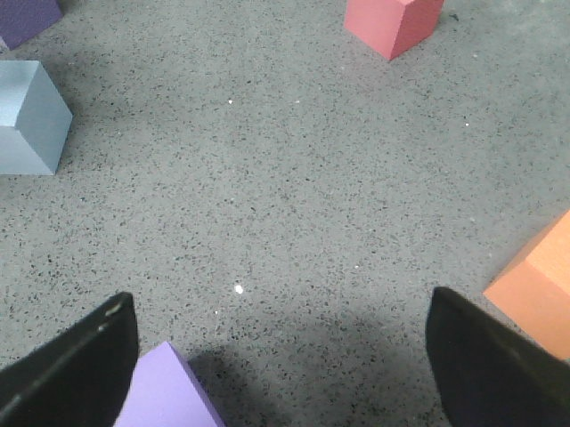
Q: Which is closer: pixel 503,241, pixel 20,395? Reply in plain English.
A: Pixel 20,395 is nearer the lens.
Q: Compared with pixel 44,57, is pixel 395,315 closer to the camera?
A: Yes
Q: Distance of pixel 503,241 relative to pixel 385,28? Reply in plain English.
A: Looks like 8.2 inches.
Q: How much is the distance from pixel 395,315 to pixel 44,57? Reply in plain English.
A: That's roughly 14.7 inches.
